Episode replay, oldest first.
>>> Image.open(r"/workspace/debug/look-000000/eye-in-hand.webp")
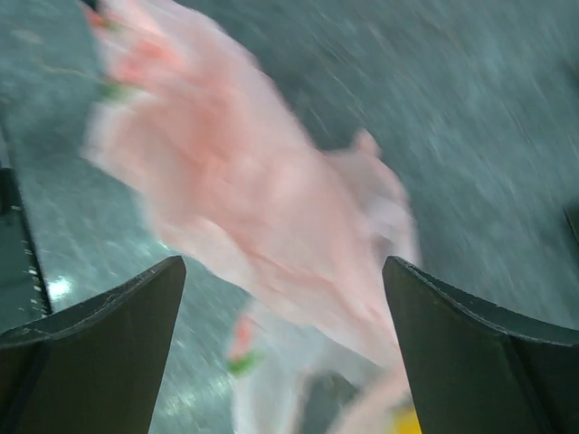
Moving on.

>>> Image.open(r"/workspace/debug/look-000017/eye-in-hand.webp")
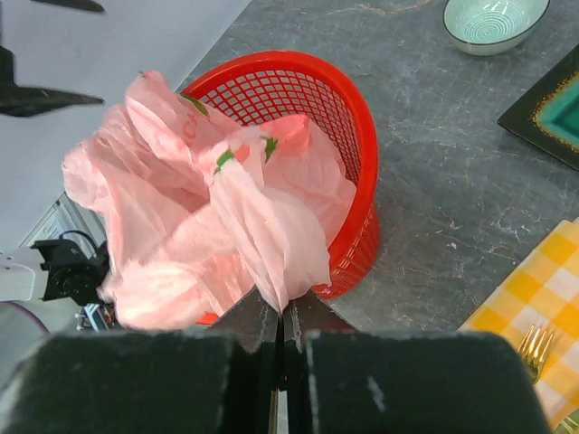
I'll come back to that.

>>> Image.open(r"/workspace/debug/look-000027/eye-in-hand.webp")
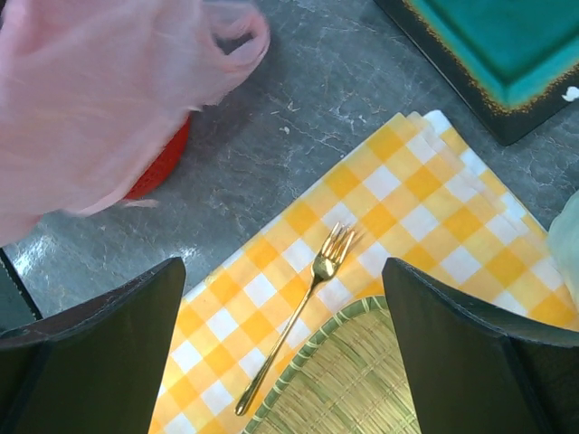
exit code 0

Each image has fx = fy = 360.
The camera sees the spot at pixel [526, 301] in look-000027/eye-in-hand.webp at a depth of 29.6 cm.
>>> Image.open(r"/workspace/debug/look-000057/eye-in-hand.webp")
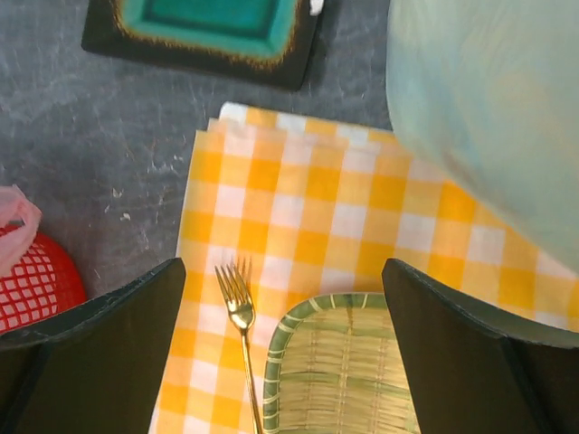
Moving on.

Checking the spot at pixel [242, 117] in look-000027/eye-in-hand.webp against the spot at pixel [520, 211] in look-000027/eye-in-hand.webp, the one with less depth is the spot at pixel [520, 211] in look-000027/eye-in-hand.webp.
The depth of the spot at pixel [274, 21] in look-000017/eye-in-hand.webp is 66.7 cm.
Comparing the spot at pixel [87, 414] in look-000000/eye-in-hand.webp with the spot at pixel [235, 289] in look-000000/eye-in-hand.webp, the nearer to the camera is the spot at pixel [87, 414] in look-000000/eye-in-hand.webp.
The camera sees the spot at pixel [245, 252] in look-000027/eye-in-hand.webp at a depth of 35.1 cm.
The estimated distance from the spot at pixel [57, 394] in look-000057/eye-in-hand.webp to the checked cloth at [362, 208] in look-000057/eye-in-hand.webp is 23.5 cm.
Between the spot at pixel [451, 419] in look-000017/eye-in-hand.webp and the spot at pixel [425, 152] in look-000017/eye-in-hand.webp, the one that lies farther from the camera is the spot at pixel [425, 152] in look-000017/eye-in-hand.webp.
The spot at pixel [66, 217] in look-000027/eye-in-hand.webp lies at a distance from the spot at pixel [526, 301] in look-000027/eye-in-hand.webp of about 48.0 cm.
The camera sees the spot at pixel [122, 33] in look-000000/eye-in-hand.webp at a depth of 20.1 cm.
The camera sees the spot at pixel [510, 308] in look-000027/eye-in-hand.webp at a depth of 29.7 cm.
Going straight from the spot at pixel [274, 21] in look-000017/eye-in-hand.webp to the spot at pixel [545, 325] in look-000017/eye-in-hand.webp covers 64.2 cm.
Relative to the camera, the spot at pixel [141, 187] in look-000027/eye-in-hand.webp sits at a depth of 36.1 cm.
